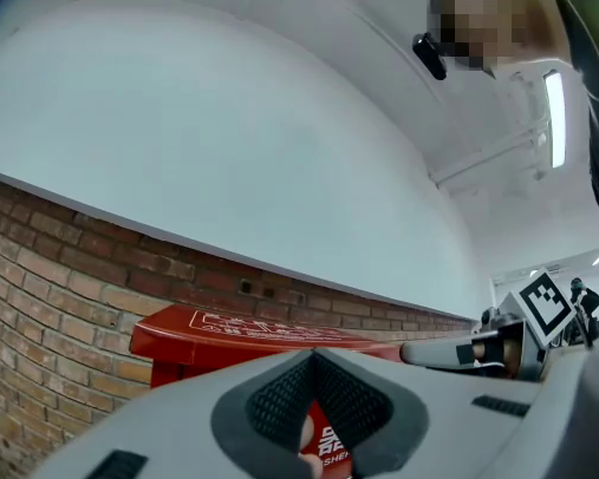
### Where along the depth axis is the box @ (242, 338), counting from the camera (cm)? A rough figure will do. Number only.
15

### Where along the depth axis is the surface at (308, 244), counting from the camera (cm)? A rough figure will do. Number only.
52

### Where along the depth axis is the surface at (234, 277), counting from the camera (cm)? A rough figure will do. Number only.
51

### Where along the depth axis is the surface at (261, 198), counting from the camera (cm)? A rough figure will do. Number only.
48

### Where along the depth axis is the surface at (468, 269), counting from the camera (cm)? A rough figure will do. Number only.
171

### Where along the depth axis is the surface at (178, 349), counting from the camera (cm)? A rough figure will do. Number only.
11

